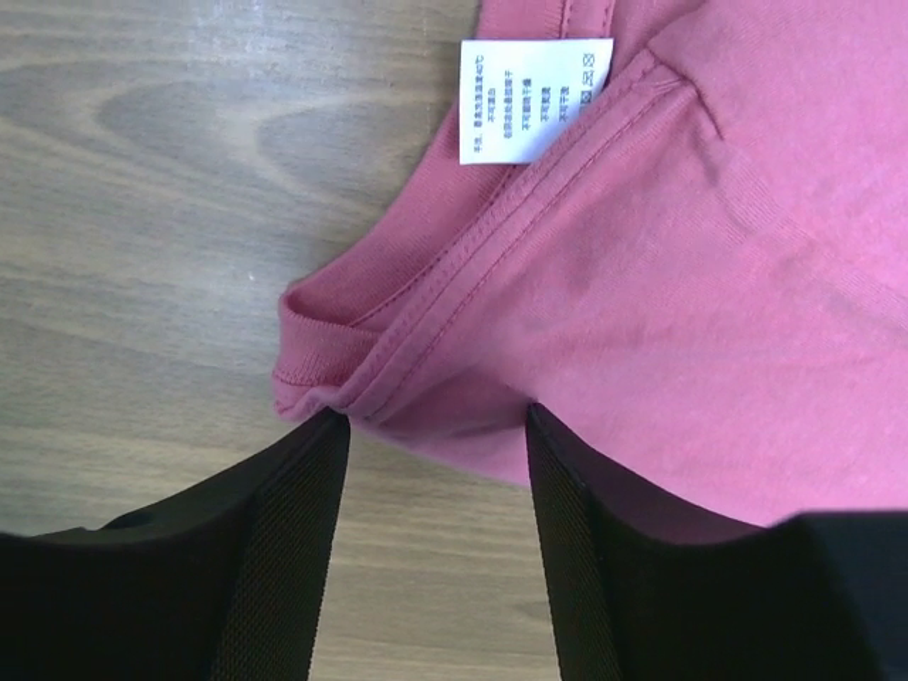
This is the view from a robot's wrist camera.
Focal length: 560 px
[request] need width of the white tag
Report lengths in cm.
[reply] The true width of the white tag is 2.8cm.
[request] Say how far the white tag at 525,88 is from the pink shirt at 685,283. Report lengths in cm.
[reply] The distance separating the white tag at 525,88 and the pink shirt at 685,283 is roughly 6.3cm.
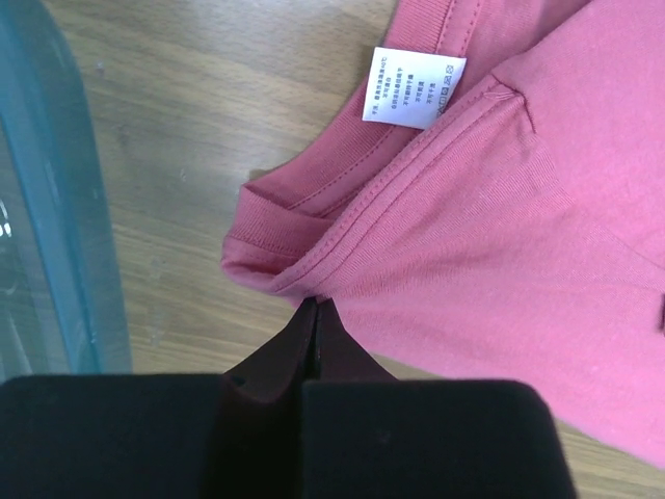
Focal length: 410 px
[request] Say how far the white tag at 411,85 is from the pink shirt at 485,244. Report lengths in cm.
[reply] The distance separating the white tag at 411,85 and the pink shirt at 485,244 is roughly 7.1cm.
